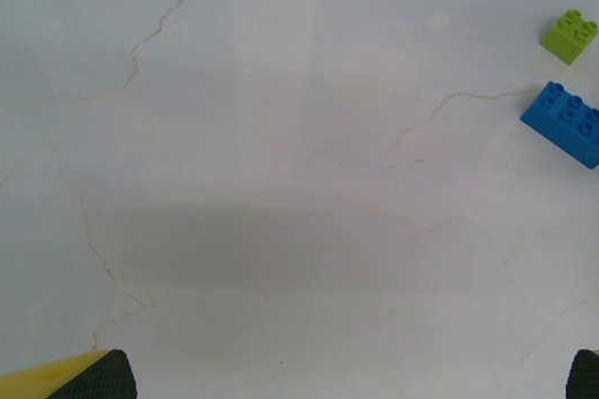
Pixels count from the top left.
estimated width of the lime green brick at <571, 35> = 3.1 centimetres.
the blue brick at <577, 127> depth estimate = 31.1 centimetres.
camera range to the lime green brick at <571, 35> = 35.4 centimetres.
